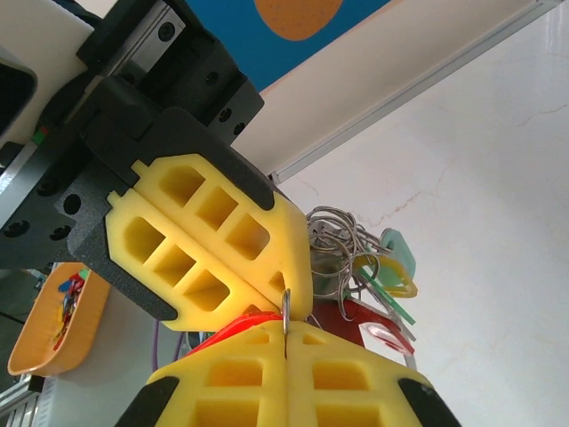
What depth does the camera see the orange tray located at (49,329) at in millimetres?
737 millimetres
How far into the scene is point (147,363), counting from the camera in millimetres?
573 millimetres
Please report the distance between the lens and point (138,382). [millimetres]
559 millimetres
